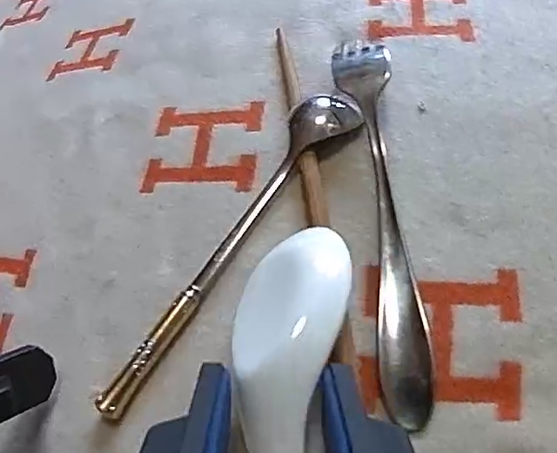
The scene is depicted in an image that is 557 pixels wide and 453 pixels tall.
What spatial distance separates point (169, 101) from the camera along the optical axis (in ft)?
0.733

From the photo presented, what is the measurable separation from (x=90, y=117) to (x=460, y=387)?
0.638ft

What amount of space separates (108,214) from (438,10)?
0.164 meters

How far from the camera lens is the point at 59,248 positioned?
0.194m

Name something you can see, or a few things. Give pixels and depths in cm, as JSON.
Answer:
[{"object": "gold handle", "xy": [220, 249], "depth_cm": 17.1}, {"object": "steel fork", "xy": [392, 267], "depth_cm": 15.0}, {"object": "wooden chopstick", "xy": [301, 154], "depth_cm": 18.2}, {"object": "white ceramic spoon", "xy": [283, 335], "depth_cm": 12.5}]

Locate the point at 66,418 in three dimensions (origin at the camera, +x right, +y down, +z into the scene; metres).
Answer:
(-0.068, 0.061, 0.153)

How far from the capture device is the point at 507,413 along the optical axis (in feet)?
0.402

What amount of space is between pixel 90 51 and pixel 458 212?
0.213 meters

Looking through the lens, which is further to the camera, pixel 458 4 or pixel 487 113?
pixel 458 4

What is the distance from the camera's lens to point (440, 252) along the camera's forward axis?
15.3 cm

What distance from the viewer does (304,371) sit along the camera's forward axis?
12.1 centimetres

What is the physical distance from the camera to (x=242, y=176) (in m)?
0.189

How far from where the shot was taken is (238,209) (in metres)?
0.181

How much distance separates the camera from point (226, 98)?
21.4 cm

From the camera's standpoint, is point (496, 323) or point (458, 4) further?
point (458, 4)

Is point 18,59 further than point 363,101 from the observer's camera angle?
Yes

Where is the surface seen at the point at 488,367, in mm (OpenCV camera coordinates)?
(56, 37, 131)

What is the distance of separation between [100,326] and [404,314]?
9.9 cm
